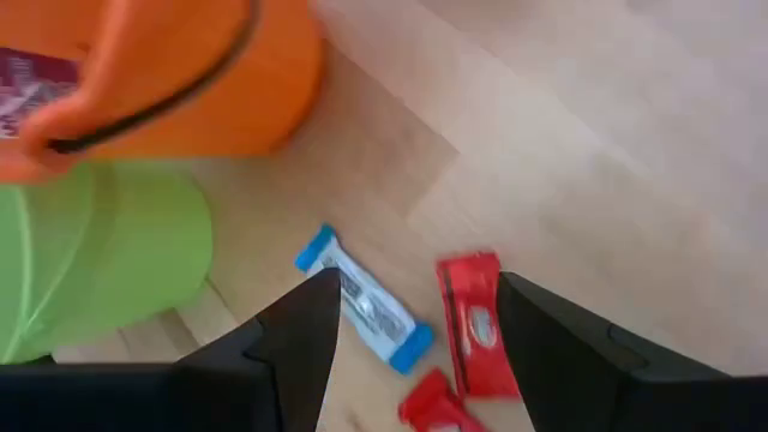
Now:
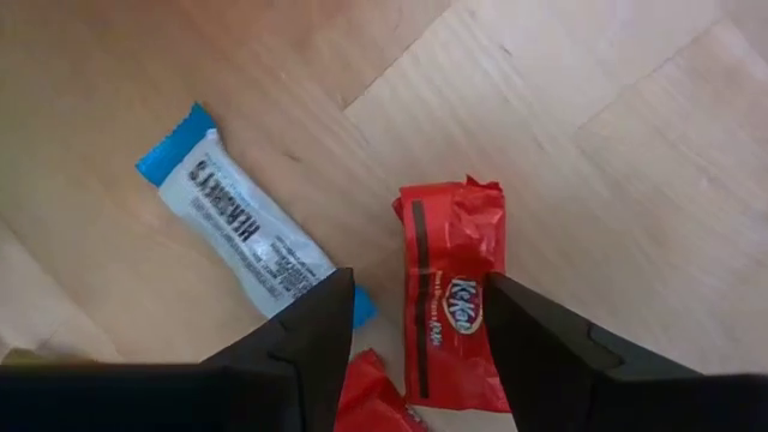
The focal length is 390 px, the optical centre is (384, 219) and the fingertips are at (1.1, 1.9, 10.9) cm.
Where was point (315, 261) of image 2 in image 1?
[396, 309]
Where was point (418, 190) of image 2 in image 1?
[447, 261]
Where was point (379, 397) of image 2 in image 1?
[446, 398]
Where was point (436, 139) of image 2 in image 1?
[461, 233]
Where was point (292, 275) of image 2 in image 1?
[383, 318]
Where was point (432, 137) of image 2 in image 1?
[459, 232]
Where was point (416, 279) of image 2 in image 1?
[453, 311]
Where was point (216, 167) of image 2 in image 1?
[337, 258]
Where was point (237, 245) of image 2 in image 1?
[351, 303]
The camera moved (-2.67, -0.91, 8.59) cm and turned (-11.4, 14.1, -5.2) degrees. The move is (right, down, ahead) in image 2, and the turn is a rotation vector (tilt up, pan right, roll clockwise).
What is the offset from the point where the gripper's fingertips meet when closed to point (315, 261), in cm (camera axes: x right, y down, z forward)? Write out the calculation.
Same point in image 1: (396, 309)
Lens distortion: small
Corrected for the turn = (396, 309) rotated by (11.4, -14.1, 5.2) degrees = (295, 227)
Disparity in y = 227 − 261 = -34 px
Pixels from centre = 227 − 219 = 8 px
Depth = (focal length × move down − pixels from centre × move ahead) ÷ disparity = (390 × (-0.91) − 8 × 8.59) ÷ (-34) = (-354.9 − 68.72) ÷ (-34) = -423.62 ÷ (-34) = 12.5 cm
Right of the camera = (x − centre x) × depth ÷ focal length = (315 − 384) × 12.5 ÷ 390 = -2.2 cm
Down from the camera = (y − centre y) × depth ÷ focal length = (261 − 219) × 12.5 ÷ 390 = 1.3 cm
From the fingertips = (right, down, depth) − fingertips = (-2.2, 1.3, 12.5) − (1.1, 1.9, 10.9) = (-3.3, -0.6, 1.6) cm
Between the fingers? no
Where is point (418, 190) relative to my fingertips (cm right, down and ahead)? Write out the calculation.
Same point in image 1: (447, 261)
Lens distortion: small
Corrected for the turn = (447, 261) rotated by (11.4, -14.1, 5.2) degrees = (350, 184)
Disparity in x = 350 − 418 = -68 px
Pixels from centre = 350 − 384 = -34 px
Depth = (focal length × move right − pixels from centre × move ahead) ÷ disparity = (390 × (-2.67) − (-34) × 8.59) ÷ (-68) = (-1041.3 − (-292.06)) ÷ (-68) = -749.24 ÷ (-68) = 11.0 cm
Right of the camera = (x − centre x) × depth ÷ focal length = (418 − 384) × 11.0 ÷ 390 = 1.0 cm
Down from the camera = (y − centre y) × depth ÷ focal length = (190 − 219) × 11.0 ÷ 390 = -0.8 cm
From the fingertips = (right, down, depth) − fingertips = (1.0, -0.8, 11.0) − (1.1, 1.9, 10.9) = (-0.1, -2.7, 0.1) cm
Between the fingers? no
